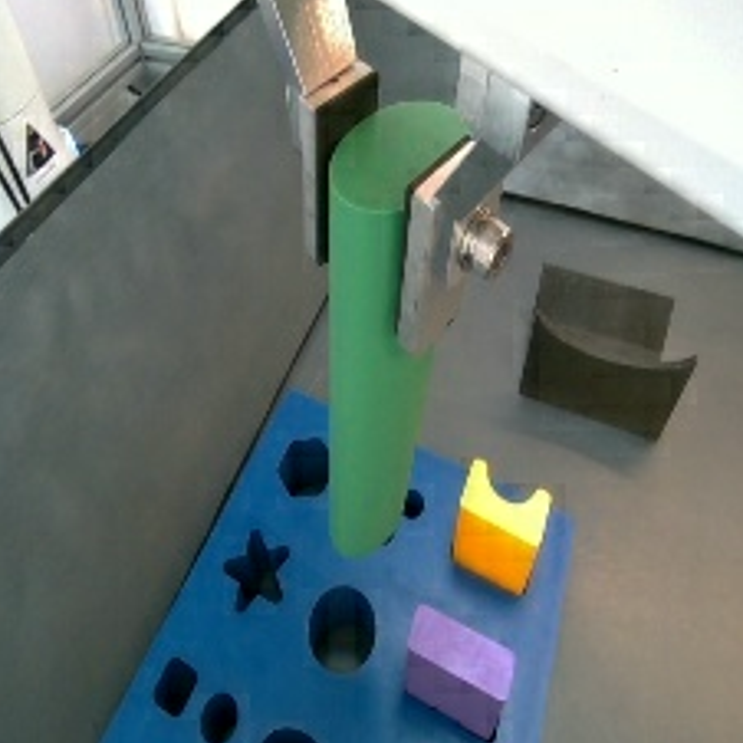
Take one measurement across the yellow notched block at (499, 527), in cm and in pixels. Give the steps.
True size: about 4.9 cm
Opposite edges: (457, 512), (540, 542)
Size in pixels = sqrt((540 - 457)^2 + (542 - 512)^2) = 88 px
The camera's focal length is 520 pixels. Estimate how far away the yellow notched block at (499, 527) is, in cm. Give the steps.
Distance = focal length * true size / size in pixels = 520 * 4.9 / 88 = 29.0 cm
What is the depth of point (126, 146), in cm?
42.6
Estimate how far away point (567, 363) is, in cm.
43.5
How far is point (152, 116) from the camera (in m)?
0.448
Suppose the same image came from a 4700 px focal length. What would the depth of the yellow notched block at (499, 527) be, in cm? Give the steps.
Distance = focal length * true size / size in pixels = 4700 * 4.9 / 88 = 261.7 cm
